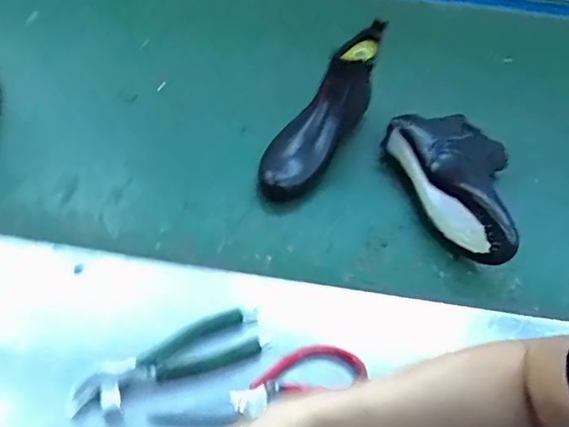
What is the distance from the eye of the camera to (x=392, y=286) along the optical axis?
618mm

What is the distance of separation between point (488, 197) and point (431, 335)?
0.604 feet

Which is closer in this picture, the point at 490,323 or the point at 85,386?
the point at 85,386

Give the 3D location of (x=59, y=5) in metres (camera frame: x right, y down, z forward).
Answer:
(-0.516, -0.476, 1.194)

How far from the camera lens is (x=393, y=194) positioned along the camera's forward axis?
71.3 cm

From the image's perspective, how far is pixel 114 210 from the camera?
669mm

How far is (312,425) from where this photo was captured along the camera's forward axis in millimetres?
343

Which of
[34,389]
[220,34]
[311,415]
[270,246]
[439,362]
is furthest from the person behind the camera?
[220,34]

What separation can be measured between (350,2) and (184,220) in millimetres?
673

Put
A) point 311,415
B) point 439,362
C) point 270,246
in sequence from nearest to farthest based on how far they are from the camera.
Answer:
1. point 311,415
2. point 439,362
3. point 270,246

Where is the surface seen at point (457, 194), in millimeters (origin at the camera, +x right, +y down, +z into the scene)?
(207, -23, 638)

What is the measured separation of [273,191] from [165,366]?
0.27 metres

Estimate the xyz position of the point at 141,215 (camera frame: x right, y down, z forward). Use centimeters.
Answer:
(-18.1, 0.2, 66.3)

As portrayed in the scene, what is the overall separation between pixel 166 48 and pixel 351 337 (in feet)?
2.45

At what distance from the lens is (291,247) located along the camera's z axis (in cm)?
64.6

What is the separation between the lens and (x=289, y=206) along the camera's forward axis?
69.0cm

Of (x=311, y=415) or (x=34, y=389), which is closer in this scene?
(x=311, y=415)

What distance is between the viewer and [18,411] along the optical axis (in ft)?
1.57

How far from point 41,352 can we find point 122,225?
0.632 feet

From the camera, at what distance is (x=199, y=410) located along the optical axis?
0.49 meters

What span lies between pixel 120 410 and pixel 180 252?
7.80 inches

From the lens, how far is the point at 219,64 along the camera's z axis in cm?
102.1
